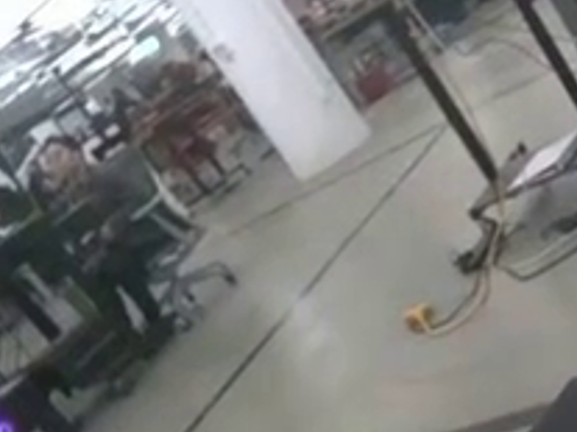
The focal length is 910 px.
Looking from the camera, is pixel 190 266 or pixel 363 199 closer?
pixel 363 199

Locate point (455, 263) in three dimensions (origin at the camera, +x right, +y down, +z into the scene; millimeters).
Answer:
(624, 176, 3361)

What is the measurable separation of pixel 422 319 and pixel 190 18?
6.967 feet

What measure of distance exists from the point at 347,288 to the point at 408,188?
2.271 feet

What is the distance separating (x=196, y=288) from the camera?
5.03 meters

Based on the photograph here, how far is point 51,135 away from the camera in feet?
15.89

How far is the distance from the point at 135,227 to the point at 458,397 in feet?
9.08

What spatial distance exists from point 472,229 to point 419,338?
0.75m

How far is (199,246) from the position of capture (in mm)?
5137

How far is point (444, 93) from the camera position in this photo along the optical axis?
3.44 meters

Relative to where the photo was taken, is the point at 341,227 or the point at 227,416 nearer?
the point at 227,416

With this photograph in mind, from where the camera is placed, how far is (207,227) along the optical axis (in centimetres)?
506.5

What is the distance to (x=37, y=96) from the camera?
4.81 metres

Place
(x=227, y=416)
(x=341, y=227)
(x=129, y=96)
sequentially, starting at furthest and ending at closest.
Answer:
1. (x=129, y=96)
2. (x=341, y=227)
3. (x=227, y=416)

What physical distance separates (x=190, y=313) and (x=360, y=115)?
4.421ft

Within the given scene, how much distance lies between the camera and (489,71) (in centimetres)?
407.9

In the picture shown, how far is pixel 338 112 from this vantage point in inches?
183.05

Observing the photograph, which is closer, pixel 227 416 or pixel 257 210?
pixel 227 416

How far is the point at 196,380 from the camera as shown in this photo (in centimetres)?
400.6

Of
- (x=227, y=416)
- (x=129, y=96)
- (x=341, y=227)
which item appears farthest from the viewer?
(x=129, y=96)

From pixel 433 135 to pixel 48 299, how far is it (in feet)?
6.72

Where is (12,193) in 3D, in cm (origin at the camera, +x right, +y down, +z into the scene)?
(-127.1, -10.0, 479.8)

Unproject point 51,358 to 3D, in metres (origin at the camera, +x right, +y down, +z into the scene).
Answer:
(-1.043, 0.657, 4.509)
